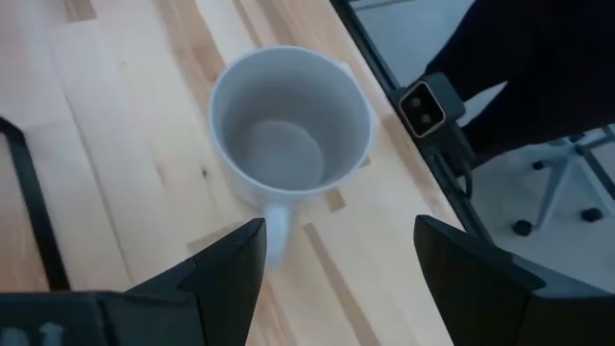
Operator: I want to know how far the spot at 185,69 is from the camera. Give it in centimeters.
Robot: 27.5
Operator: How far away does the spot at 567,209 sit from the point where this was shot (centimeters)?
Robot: 130.0
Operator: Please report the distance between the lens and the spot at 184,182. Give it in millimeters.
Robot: 246
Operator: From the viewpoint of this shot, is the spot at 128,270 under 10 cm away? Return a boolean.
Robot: false
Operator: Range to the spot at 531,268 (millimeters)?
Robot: 66
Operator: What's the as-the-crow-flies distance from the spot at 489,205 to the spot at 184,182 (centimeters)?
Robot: 127.1
